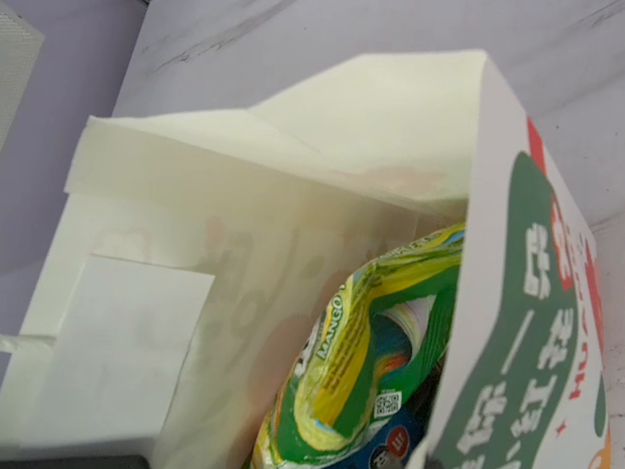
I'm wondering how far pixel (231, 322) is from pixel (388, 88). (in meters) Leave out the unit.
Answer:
0.12
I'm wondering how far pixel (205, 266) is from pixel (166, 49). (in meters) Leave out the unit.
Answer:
0.56
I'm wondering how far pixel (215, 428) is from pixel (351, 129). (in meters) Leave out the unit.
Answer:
0.13
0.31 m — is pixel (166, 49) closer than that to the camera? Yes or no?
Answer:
No
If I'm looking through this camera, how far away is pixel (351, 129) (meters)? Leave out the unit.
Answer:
0.14
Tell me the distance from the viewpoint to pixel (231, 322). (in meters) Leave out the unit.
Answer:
0.21
